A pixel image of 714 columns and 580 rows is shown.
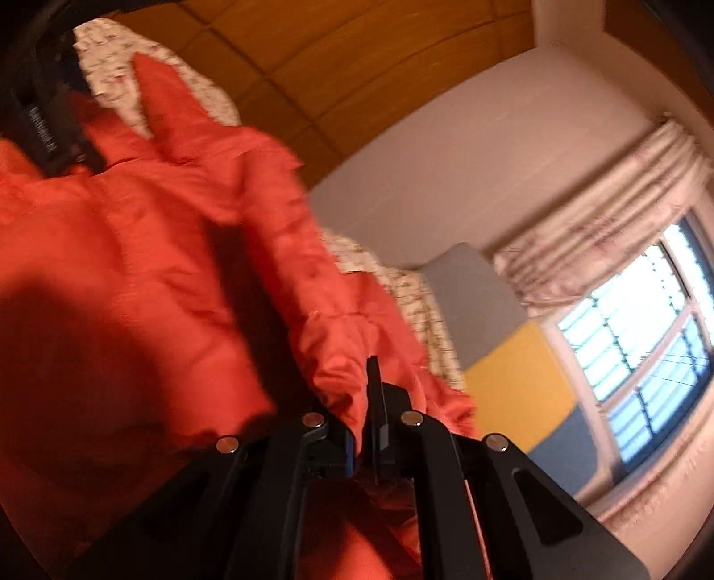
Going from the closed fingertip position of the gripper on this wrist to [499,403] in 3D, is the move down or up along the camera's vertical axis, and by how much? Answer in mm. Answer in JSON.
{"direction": "down", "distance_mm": 311}

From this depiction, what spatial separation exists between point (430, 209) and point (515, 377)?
91.7 cm

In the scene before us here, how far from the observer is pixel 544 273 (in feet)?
3.01

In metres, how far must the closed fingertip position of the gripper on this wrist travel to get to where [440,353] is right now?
0.75

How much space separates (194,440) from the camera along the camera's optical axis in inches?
3.11

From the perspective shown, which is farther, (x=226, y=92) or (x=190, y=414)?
(x=226, y=92)

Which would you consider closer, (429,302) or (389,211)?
(429,302)

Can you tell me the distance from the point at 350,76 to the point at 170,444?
151.5 cm

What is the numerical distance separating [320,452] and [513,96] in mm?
2004

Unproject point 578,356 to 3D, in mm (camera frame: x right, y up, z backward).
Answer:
(1189, -316, -1098)

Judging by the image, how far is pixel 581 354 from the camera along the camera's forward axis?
42.87 inches

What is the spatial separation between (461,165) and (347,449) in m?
1.54

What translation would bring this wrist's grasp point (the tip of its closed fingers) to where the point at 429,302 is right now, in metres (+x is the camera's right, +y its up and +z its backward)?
(0.240, 0.021, -0.762)

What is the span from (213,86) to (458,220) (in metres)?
1.19

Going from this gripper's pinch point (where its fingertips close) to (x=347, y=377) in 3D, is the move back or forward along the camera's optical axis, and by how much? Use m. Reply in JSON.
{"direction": "back", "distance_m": 0.042}

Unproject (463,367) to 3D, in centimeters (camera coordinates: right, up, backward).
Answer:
(34.5, -22.7, -82.6)

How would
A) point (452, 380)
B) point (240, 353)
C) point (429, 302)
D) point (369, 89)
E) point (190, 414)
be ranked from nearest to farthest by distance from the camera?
point (190, 414), point (240, 353), point (452, 380), point (429, 302), point (369, 89)

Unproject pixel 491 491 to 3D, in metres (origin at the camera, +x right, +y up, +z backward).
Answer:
(0.034, -0.049, -0.051)

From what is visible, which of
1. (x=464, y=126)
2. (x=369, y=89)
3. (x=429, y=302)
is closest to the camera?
(x=429, y=302)

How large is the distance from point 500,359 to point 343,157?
1.41 metres

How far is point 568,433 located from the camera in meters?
0.69

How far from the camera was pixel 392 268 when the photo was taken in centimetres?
97.1

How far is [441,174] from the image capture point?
1.33 metres

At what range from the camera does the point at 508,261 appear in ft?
3.42

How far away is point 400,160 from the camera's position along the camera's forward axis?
4.738 feet

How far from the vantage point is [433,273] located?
0.95 meters
